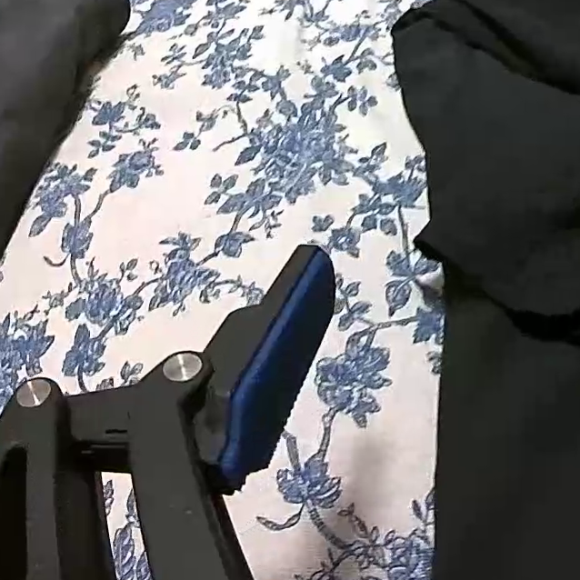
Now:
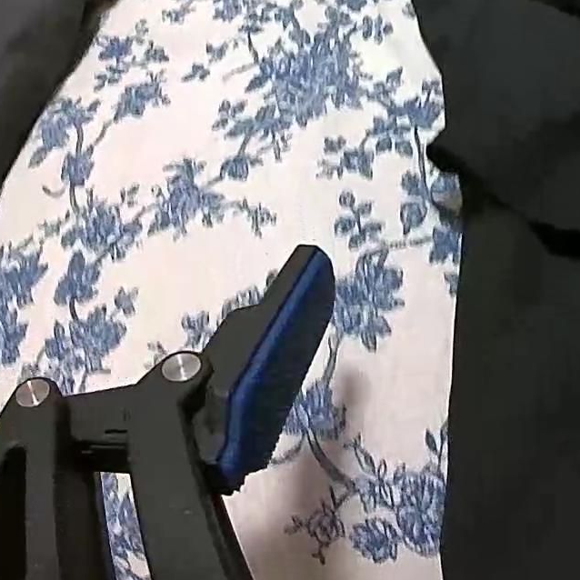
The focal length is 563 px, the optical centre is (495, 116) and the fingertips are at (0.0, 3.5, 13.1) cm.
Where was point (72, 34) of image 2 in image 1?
[65, 97]
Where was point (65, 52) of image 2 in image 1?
[59, 117]
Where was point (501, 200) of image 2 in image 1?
[483, 290]
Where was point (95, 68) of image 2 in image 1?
[89, 134]
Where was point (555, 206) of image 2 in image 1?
[536, 291]
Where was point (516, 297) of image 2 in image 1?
[498, 383]
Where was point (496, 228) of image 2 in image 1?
[478, 317]
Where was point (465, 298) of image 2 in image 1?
[448, 379]
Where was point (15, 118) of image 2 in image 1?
[14, 186]
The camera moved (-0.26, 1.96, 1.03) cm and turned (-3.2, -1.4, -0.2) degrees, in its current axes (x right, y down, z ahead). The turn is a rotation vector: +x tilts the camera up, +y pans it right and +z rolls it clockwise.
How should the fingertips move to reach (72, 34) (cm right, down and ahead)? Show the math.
Match in image 1: (65, 97)
Lens distortion: too large to triangulate
Depth ≈ 23.6 cm
Right of the camera ≈ -22.7 cm
Down from the camera ≈ -4.4 cm
From the fingertips = (right, down, depth) - fingertips = (-22.7, -4.4, 23.6) - (0.0, 3.5, 13.1) = (-22.7, -7.9, 10.5) cm
Between the fingers? no
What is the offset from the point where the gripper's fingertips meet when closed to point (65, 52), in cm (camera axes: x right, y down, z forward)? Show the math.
Match in image 1: (59, 117)
Lens distortion: too large to triangulate
Depth ≈ 22.9 cm
Right of the camera ≈ -22.4 cm
Down from the camera ≈ -3.4 cm
From the fingertips = (right, down, depth) - fingertips = (-22.4, -3.4, 22.9) - (0.0, 3.5, 13.1) = (-22.4, -6.9, 9.8) cm
Between the fingers? no
